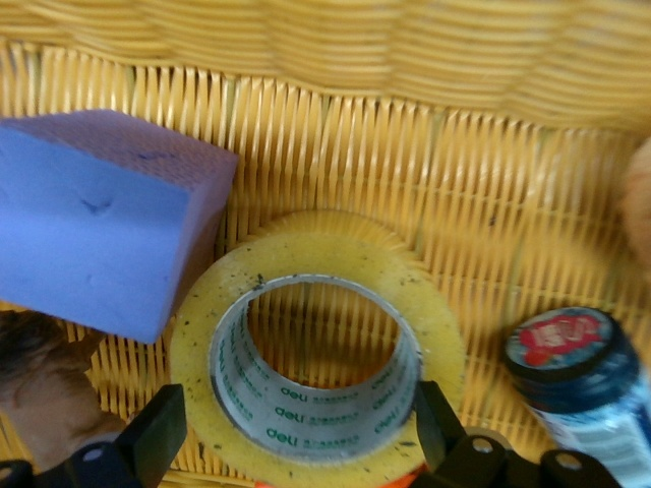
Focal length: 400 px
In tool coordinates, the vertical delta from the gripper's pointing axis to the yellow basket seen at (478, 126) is 11 cm up.
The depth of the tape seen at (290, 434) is 17 cm.
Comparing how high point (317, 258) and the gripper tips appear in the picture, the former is higher.
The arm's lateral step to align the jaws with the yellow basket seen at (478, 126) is 7 cm right.
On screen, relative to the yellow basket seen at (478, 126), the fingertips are lower.
